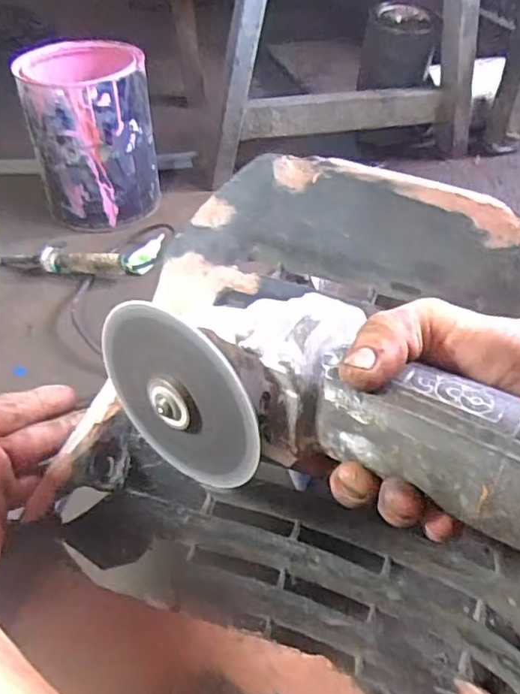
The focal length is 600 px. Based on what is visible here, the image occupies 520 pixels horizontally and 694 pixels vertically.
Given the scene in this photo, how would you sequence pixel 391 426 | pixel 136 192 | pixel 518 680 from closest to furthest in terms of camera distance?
pixel 391 426 < pixel 518 680 < pixel 136 192

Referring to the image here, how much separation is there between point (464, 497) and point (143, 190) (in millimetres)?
671

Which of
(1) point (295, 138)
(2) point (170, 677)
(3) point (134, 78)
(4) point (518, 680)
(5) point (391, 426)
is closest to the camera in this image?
(5) point (391, 426)

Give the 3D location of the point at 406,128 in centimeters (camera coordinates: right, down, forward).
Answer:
(21.9, -32.8, 91.6)

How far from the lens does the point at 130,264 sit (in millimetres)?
730

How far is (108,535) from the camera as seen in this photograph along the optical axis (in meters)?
0.35

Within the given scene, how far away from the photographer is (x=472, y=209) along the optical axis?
33.3 cm

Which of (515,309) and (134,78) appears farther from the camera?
(134,78)

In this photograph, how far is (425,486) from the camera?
249 mm

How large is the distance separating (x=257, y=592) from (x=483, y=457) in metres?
0.19

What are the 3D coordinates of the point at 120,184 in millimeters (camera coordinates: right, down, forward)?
(-184, -213, 782)

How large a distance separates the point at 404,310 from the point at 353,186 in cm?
11.2

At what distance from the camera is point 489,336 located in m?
0.27

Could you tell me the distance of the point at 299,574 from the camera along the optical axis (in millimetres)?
367

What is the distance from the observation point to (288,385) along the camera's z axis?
26.4 centimetres

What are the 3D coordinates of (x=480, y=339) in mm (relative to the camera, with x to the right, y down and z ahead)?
(95, -3, 265)

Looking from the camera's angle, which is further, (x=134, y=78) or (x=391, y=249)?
(x=134, y=78)

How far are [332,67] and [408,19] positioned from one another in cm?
48.4

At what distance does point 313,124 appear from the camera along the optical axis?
2.854ft

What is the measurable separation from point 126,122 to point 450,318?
59.1cm

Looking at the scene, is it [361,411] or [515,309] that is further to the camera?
[515,309]

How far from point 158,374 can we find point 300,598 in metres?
0.17

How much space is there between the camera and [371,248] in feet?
1.16
